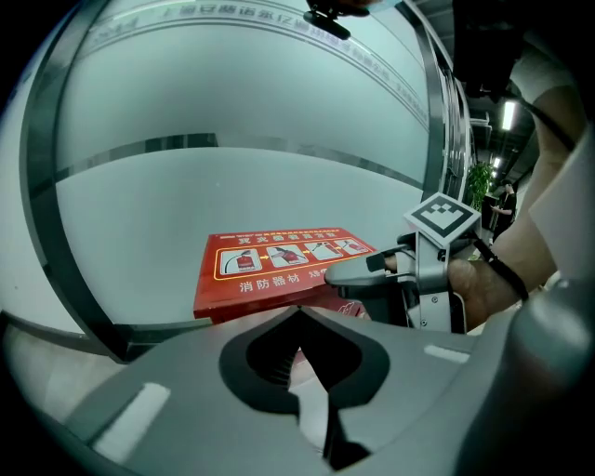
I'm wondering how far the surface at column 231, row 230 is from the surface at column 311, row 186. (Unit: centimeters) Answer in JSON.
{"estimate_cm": 28.9}

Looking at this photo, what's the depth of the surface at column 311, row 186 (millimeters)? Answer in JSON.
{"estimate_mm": 451}

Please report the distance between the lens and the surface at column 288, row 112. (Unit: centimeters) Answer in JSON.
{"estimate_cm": 32.4}

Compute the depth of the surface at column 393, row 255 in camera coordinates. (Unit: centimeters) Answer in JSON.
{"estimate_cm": 14.8}

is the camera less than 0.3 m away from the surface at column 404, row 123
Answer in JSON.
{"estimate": false}

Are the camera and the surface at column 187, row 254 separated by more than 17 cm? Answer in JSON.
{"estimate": true}

